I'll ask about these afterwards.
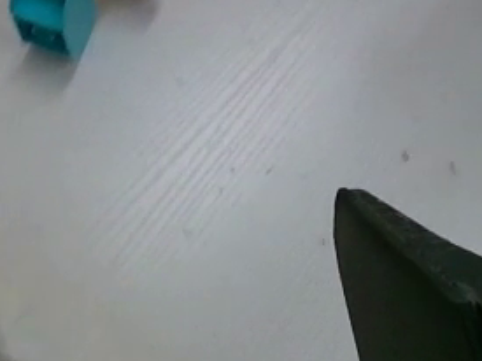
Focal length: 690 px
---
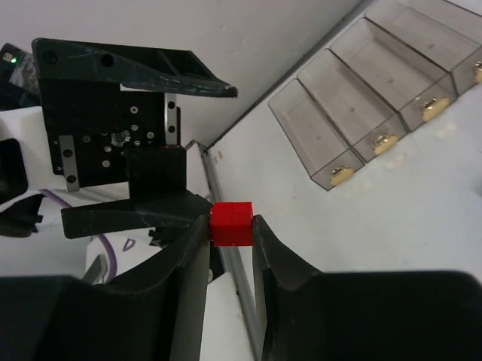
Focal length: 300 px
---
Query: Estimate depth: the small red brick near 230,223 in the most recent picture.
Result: 0.142m
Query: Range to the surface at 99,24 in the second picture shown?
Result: 0.581m
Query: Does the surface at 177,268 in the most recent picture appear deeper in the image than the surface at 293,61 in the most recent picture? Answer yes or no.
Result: no
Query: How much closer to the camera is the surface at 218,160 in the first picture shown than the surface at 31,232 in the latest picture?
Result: 0.103m
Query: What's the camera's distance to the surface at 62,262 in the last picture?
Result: 1.063m
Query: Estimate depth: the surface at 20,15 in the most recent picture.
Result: 0.534m
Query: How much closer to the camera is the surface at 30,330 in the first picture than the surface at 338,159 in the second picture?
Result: 0.111m
